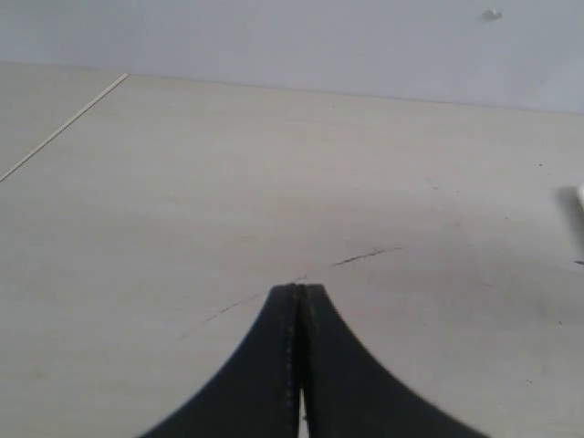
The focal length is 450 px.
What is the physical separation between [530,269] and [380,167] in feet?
0.620

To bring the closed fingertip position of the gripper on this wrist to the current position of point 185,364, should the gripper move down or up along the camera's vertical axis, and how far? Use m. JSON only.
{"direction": "down", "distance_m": 0.077}

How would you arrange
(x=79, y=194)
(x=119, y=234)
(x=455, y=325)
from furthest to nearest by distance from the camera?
(x=79, y=194) → (x=119, y=234) → (x=455, y=325)

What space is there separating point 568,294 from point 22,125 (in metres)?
0.614

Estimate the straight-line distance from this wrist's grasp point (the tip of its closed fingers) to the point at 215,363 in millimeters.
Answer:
200

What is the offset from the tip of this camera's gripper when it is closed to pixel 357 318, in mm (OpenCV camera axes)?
(48, 56, 211)

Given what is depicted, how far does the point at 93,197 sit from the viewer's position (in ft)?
1.463

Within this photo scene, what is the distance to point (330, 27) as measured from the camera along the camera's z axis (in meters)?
0.626

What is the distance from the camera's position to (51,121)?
0.575m

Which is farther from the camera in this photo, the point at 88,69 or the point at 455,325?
the point at 88,69

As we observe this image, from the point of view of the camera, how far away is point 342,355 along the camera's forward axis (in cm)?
8.1

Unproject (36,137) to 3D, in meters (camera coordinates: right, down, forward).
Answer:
(-0.302, -0.073, 0.541)

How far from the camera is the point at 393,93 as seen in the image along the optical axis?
67.0 cm

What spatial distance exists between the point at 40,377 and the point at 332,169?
33.1 cm

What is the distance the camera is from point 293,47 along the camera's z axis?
649mm

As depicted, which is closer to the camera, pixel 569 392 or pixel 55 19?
pixel 569 392

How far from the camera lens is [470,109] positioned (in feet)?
2.134

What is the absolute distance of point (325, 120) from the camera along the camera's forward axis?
1.985 ft

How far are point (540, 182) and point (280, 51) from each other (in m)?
0.384

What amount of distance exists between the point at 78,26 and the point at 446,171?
56.7 centimetres

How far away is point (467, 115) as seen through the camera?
2.065 feet

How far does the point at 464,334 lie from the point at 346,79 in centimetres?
44.2

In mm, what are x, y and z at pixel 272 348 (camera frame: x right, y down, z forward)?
(-3, 28, 85)

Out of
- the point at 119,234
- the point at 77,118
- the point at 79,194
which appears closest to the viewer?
the point at 119,234

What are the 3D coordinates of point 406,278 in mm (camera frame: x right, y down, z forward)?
(94, 65, 366)

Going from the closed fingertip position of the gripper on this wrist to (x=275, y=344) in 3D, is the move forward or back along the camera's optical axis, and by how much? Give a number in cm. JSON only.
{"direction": "back", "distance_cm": 3.4}

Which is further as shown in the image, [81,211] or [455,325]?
[81,211]
